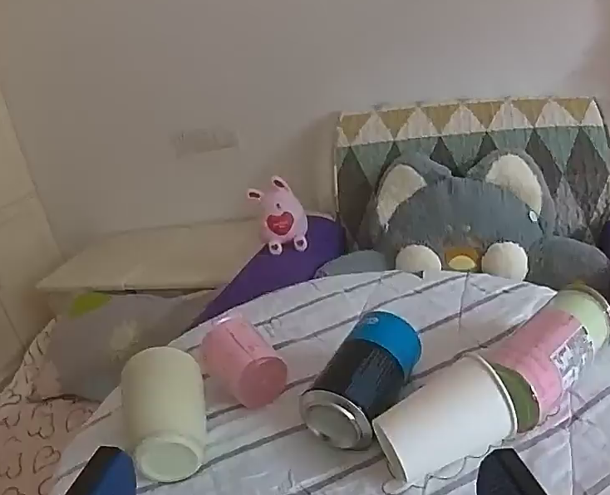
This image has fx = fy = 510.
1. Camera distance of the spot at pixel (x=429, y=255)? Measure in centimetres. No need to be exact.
I'd estimate 102 centimetres.
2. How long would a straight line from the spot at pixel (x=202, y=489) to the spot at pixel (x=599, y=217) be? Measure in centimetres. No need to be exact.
About 98 centimetres apart.
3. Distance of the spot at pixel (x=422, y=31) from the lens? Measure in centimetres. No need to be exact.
Looks like 120 centimetres.
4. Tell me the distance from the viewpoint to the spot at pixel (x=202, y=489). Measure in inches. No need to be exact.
About 15 inches from the camera.
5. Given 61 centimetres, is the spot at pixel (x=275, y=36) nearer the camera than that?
No
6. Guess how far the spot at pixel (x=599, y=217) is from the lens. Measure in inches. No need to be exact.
39 inches, roughly.
